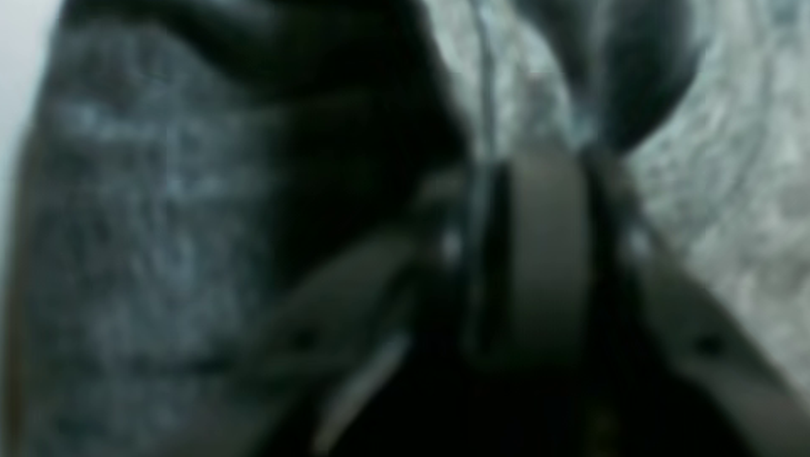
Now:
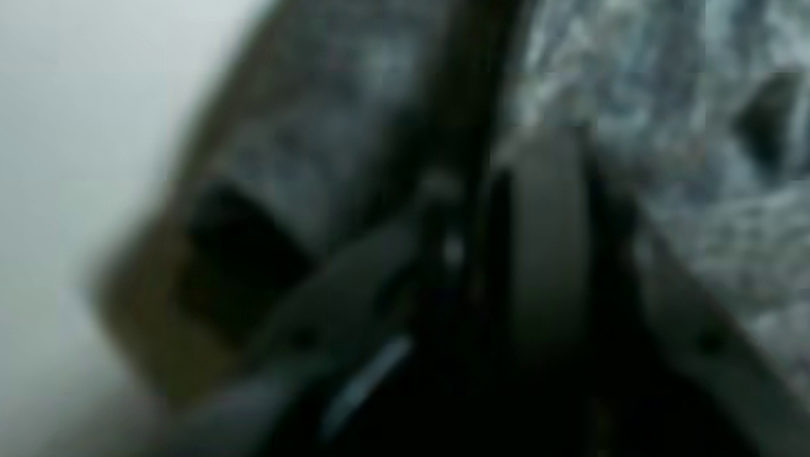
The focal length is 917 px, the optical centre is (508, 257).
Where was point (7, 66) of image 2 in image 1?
out of view
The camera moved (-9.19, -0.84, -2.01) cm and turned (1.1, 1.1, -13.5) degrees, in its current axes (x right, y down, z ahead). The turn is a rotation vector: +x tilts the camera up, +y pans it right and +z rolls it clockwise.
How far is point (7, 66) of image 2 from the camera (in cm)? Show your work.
In image 1: out of view, so can't triangulate
Depth by eye: about 11.2 cm
